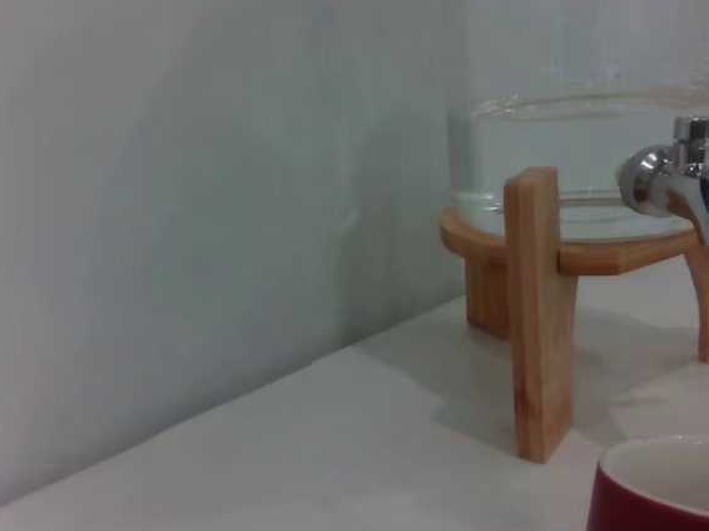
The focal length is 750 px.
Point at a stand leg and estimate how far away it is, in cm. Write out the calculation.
Pixel: (541, 295)
Edges: (537, 167), (548, 455)
Size in the image = √((548 − 537)² + (455 − 167)²) = 288 px
Actual size ≈ 14.1 cm
Distance = focal length × actual size / size in the image = 750 × 14.1 / 288 = 36.7 cm
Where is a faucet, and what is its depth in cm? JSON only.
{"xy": [663, 180], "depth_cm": 32.9}
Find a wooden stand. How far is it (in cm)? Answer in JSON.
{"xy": [523, 276], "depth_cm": 34.4}
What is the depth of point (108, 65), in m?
0.39
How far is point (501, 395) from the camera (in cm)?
44.0
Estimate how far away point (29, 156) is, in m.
0.38
